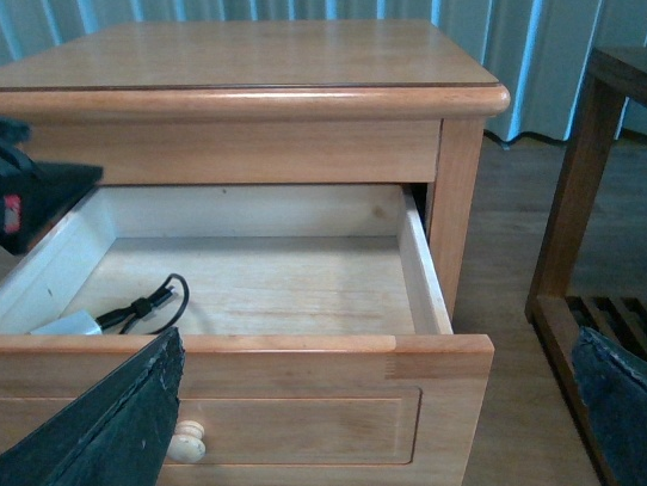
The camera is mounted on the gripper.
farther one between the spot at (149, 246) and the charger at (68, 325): spot at (149, 246)
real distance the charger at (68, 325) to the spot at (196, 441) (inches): 7.2
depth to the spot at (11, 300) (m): 0.380
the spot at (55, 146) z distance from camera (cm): 42.1
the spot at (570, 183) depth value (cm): 70.8
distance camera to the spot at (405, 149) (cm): 41.6
